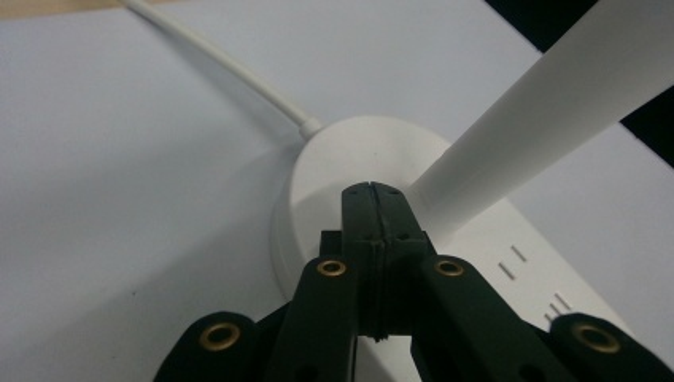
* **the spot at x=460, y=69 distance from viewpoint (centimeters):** 26.3
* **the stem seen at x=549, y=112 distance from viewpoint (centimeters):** 7.7
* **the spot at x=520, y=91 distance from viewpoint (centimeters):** 8.2
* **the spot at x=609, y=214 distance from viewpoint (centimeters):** 23.7
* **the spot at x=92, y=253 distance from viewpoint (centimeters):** 11.0
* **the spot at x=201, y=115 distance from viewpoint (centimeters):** 15.3
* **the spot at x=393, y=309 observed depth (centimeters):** 7.8
